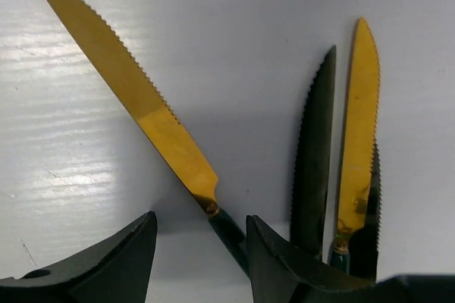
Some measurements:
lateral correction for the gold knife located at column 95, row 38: left
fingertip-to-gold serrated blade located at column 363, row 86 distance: 9.7 cm
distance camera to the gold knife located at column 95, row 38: 11.4 cm
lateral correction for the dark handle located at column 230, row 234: right by 1.6 cm
